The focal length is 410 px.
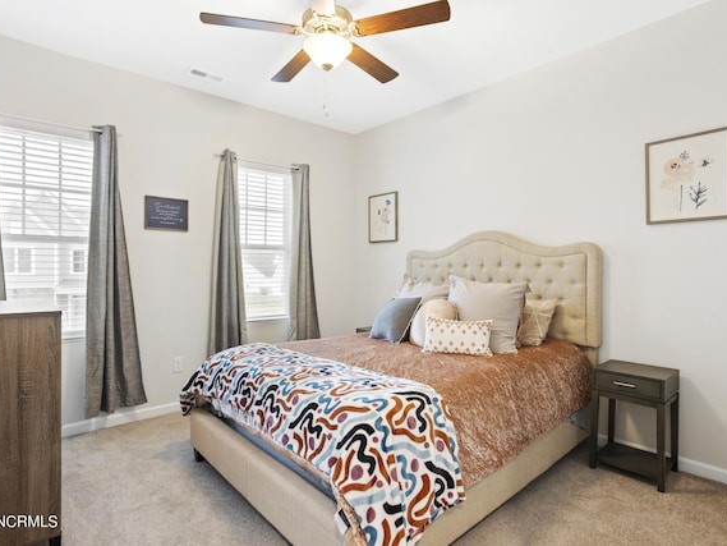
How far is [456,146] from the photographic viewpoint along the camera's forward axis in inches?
145

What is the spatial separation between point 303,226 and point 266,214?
0.39 m

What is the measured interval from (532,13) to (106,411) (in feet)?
12.8

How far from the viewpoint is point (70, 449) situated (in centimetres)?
266

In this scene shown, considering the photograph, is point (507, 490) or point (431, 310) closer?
point (507, 490)

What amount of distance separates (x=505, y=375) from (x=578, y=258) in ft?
3.95

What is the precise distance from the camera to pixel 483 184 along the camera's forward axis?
11.4 feet

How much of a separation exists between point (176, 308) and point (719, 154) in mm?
3884

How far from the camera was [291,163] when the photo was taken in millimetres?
4155

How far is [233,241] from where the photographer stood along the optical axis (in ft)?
11.8

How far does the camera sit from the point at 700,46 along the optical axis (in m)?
2.43

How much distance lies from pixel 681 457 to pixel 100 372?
390 cm

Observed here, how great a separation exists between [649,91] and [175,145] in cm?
347

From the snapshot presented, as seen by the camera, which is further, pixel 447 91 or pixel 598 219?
pixel 447 91

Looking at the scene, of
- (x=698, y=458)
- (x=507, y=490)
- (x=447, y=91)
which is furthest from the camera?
(x=447, y=91)

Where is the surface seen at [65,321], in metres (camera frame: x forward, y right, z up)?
(2.91, -2.16, -0.35)

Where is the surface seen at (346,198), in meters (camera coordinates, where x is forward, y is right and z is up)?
(4.65, -0.19, 0.85)

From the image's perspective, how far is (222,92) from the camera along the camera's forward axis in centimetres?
354

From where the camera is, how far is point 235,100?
12.2ft

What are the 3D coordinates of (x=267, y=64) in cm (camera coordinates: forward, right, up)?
(304, -72, 156)

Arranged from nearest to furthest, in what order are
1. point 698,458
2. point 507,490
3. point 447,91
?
point 507,490 < point 698,458 < point 447,91

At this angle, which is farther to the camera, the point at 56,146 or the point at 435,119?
the point at 435,119

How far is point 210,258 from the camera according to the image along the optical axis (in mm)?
3604
